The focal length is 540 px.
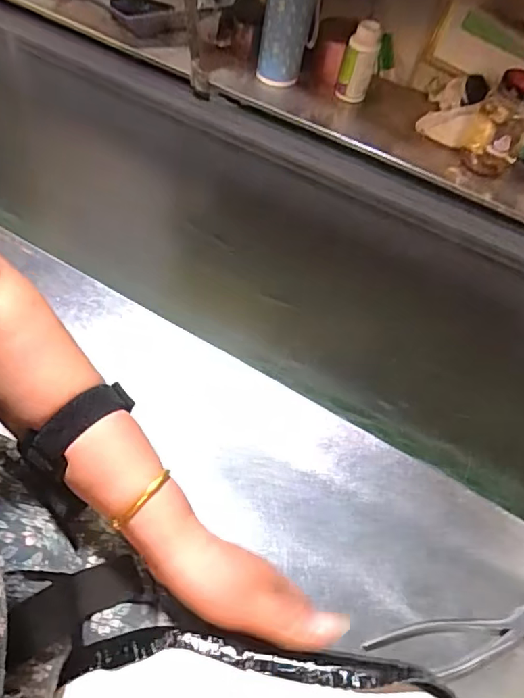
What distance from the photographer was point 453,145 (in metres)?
0.953

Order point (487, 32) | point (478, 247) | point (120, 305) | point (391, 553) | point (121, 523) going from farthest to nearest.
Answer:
point (487, 32) → point (478, 247) → point (120, 305) → point (391, 553) → point (121, 523)

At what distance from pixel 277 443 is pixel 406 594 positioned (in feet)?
0.603

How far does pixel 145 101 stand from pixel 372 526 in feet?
2.580

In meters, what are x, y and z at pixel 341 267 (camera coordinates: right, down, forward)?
(0.104, -0.103, 0.775)

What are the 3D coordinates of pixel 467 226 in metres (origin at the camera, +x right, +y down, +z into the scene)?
(0.299, -0.171, 0.869)

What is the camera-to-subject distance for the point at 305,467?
0.537 metres

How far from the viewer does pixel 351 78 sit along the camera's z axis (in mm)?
983

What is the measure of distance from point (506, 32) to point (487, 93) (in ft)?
0.264

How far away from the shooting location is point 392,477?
543 mm

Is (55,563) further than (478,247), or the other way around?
(478,247)

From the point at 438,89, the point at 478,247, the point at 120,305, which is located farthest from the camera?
the point at 438,89

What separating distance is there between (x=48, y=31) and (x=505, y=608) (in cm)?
116.8

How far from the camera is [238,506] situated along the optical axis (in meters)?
0.512

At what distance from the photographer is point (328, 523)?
0.510 meters

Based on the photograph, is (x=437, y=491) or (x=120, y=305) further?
(x=120, y=305)

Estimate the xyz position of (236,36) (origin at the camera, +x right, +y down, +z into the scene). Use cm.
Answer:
(-5.2, -53.5, 102.8)

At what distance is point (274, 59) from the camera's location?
968 millimetres

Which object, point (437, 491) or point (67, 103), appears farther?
point (67, 103)

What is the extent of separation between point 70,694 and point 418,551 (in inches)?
13.05

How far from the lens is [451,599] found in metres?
0.475

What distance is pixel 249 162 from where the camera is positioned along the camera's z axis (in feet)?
2.957

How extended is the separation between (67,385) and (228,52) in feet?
2.919
